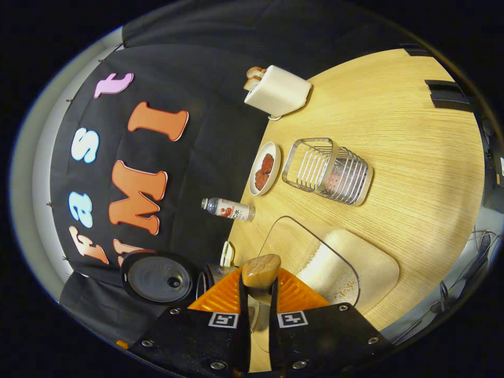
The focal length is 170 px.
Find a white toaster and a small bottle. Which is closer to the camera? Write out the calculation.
White toaster: at (277, 92), depth ≈ 36.3 cm
Small bottle: at (228, 208), depth ≈ 52.3 cm
Comparison: 36.3 < 52.3
Answer: white toaster
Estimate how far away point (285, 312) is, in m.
0.071
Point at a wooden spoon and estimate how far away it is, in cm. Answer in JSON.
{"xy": [261, 270], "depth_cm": 10.4}
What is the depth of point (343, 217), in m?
0.235
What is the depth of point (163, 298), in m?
0.338
